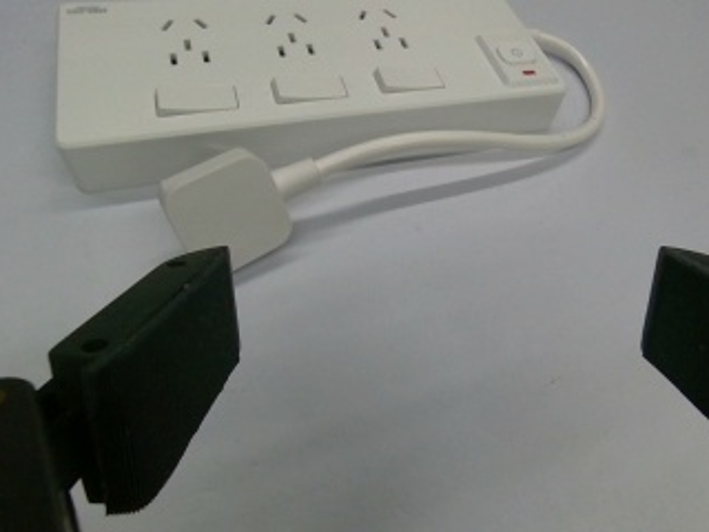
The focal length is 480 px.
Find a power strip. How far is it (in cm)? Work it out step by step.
Pixel: (284, 78)
Opposite edges: (57, 97), (563, 87)
Size in the image = sqrt((563 - 57)^2 + (97 - 87)^2) = 506 px
True size: about 20.7 cm
Distance from the camera = focal length * true size / size in the image = 480 * 20.7 / 506 = 19.6 cm
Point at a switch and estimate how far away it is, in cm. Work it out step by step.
Pixel: (180, 98)
Opposite edges: (156, 100), (235, 100)
Size in the image = 235 - 156 = 79 px
True size: about 2.8 cm
Distance from the camera = focal length * true size / size in the image = 480 * 2.8 / 79 = 17.0 cm
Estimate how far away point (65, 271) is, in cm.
16.4
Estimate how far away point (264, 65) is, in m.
0.199
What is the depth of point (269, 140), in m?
0.187
